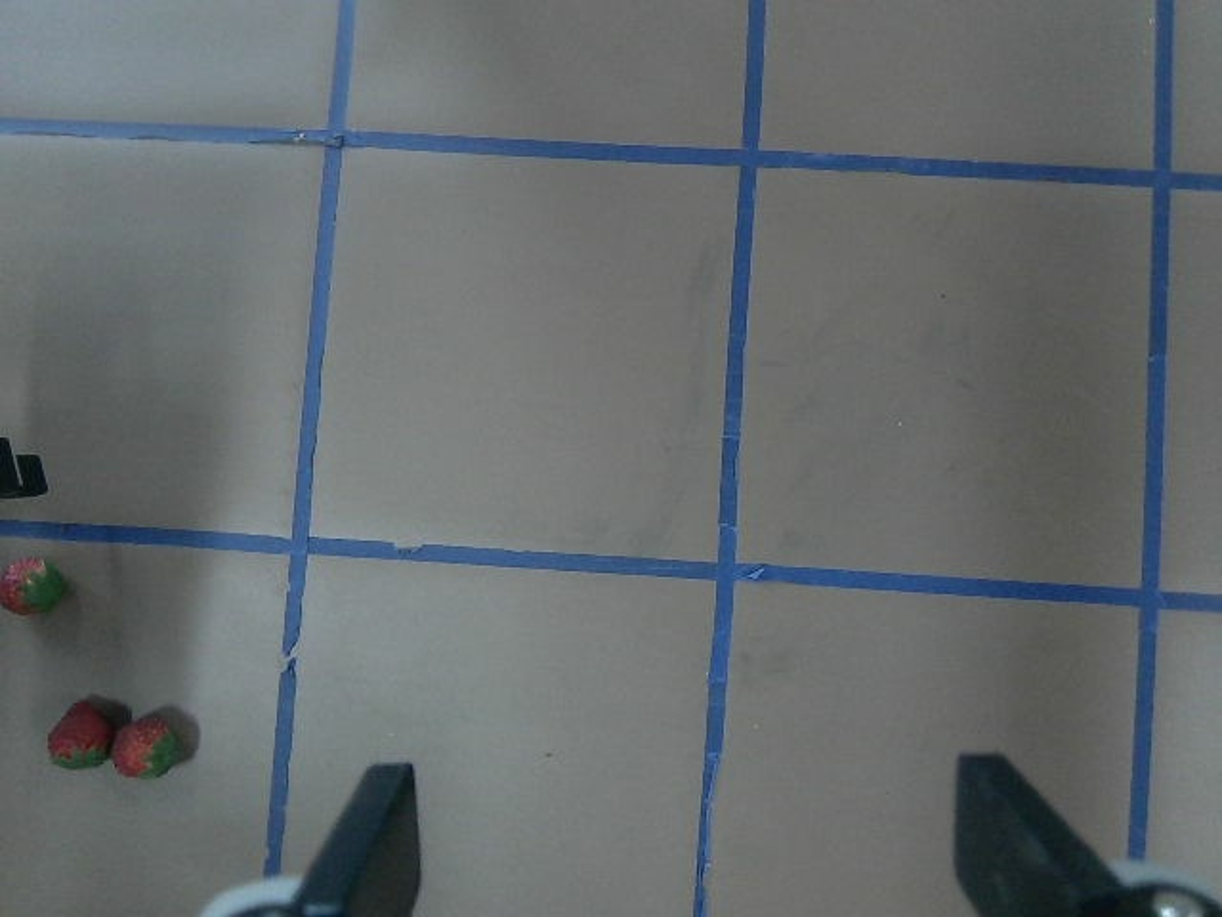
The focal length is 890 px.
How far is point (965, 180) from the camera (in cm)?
50.7
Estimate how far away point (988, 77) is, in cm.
50.9
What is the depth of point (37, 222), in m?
0.520
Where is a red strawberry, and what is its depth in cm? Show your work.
Pixel: (79, 744)
Endpoints: (60, 722), (101, 759)
Size in pixels = √((101 - 60)² + (759 - 722)²) = 55 px
True size ≈ 3.0 cm
Depth = focal length × true size / size in pixels = 890 × 3.0 / 55 = 48.5 cm
